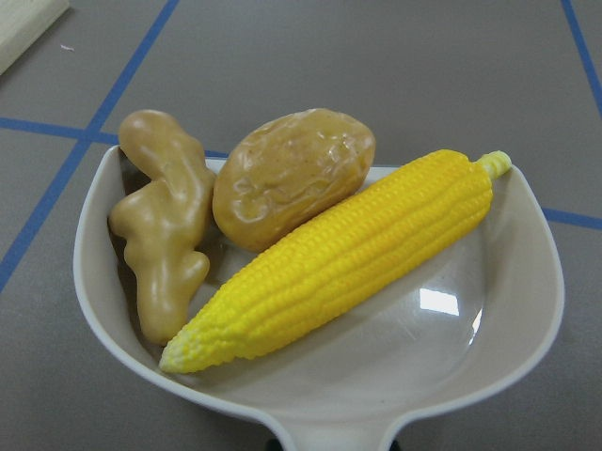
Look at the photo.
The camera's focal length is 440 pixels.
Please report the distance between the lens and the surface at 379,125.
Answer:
Approximately 33.9 centimetres.
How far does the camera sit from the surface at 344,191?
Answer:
Approximately 21.9 centimetres.
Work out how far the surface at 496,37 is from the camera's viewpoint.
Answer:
Approximately 41.7 centimetres.
